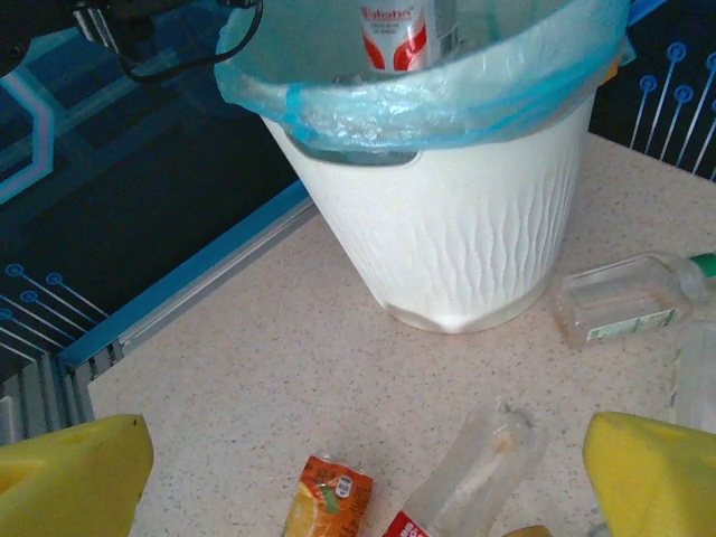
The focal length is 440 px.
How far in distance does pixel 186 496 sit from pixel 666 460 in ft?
1.53

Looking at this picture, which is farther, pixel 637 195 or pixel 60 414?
pixel 60 414

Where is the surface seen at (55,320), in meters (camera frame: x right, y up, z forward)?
(-0.418, -0.065, 0.596)

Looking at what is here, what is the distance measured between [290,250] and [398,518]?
0.36m

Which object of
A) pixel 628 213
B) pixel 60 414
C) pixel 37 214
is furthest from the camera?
pixel 60 414

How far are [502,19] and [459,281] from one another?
0.802 feet

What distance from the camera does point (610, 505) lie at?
0.09 m

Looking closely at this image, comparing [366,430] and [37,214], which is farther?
[37,214]

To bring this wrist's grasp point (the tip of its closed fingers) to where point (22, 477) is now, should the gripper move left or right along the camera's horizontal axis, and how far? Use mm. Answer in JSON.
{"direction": "left", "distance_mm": 55}

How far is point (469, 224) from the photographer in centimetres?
30.2

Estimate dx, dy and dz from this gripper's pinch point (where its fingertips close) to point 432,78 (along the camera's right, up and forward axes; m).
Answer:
(0.034, 0.128, 0.116)

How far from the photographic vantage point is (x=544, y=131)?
25.0 cm

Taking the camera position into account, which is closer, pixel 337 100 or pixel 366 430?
pixel 337 100

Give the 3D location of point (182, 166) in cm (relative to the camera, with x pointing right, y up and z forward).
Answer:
(-23.4, 14.1, 57.7)

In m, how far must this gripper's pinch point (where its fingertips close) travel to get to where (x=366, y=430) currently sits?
0.35

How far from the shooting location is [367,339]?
47.6cm

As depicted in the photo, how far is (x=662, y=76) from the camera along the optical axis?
0.44 metres

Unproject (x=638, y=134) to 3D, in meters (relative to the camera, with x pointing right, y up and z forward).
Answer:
(0.325, 0.161, 0.506)

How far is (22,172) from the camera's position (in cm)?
48.0

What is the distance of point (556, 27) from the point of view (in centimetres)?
20.4

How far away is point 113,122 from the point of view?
50.1 centimetres

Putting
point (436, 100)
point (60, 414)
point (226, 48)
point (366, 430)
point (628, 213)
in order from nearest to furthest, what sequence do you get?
1. point (436, 100)
2. point (226, 48)
3. point (366, 430)
4. point (628, 213)
5. point (60, 414)

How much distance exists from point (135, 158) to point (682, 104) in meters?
0.61

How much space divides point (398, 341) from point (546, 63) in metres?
0.31

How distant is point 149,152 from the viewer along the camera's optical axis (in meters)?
0.54

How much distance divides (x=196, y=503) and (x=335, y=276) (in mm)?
282

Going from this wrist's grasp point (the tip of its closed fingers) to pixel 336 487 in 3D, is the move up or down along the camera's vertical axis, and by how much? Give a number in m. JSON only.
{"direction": "down", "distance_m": 0.132}
